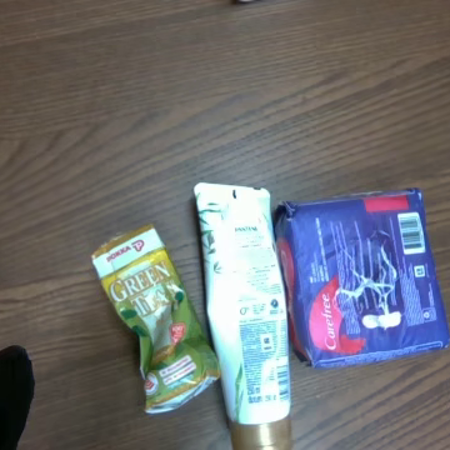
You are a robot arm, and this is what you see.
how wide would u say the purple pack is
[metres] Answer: 0.119 m.
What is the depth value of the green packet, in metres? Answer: 0.303 m.
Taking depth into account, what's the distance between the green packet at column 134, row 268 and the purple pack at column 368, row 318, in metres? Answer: 0.180 m.
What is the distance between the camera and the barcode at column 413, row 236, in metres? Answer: 0.319 m.
